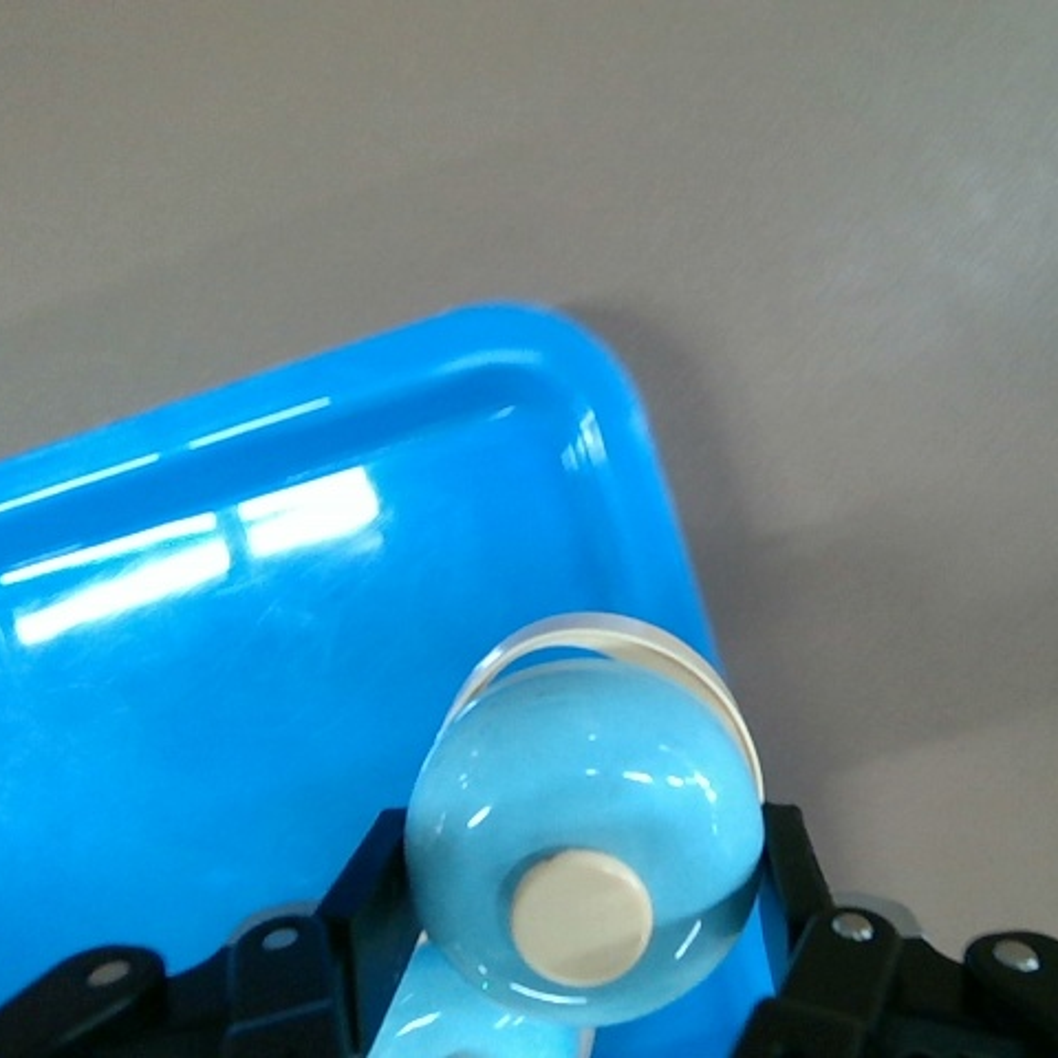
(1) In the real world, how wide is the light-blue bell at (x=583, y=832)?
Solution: 5.4 cm
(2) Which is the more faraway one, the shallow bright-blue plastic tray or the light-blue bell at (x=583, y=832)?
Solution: the shallow bright-blue plastic tray
